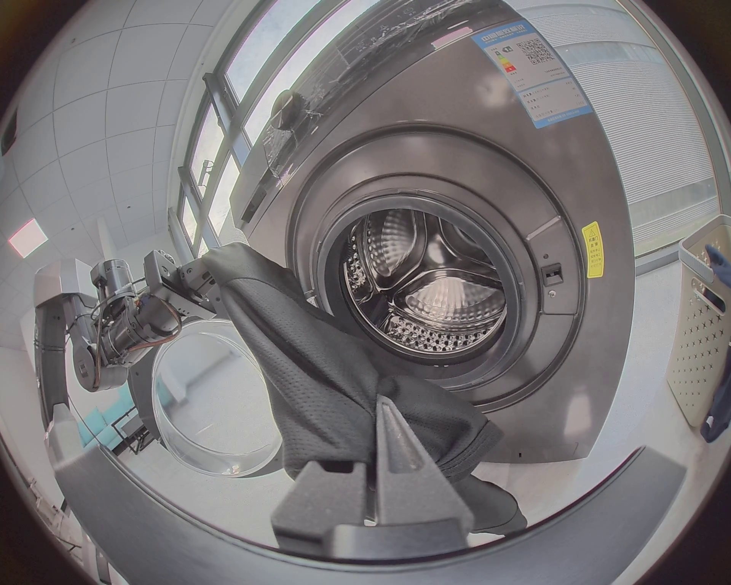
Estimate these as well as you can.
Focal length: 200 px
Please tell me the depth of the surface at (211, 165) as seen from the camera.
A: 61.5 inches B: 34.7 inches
A
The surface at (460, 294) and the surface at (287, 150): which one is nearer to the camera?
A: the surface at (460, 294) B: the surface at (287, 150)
B
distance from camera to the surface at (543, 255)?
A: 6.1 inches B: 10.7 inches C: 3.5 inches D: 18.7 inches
A
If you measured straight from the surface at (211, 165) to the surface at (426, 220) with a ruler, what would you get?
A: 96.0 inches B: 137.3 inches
A
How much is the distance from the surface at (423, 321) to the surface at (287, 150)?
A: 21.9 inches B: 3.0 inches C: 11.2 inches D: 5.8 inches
A
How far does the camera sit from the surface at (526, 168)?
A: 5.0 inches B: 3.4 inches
A
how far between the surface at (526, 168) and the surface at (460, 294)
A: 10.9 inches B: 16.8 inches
B
